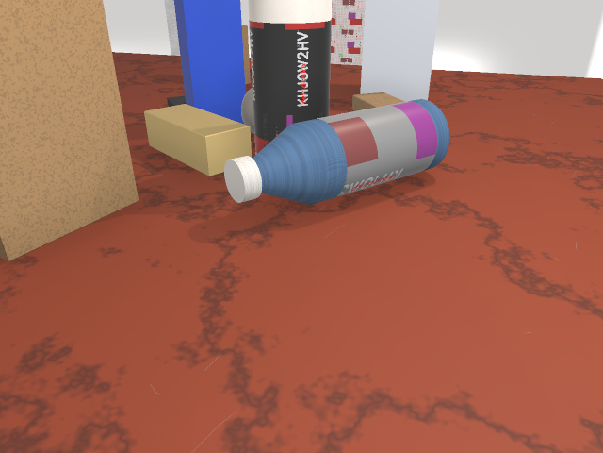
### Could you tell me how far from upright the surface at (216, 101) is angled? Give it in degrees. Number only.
0

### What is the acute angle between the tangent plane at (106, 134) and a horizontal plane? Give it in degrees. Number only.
90

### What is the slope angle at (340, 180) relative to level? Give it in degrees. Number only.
78

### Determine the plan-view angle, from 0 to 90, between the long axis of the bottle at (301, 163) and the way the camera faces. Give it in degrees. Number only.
55

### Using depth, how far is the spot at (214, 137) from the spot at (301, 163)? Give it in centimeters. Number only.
11.1

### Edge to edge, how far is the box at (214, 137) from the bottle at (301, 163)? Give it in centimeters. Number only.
6.2

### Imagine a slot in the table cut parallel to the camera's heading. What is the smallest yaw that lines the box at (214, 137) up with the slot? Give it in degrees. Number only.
42

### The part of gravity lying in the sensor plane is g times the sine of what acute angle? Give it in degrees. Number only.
62

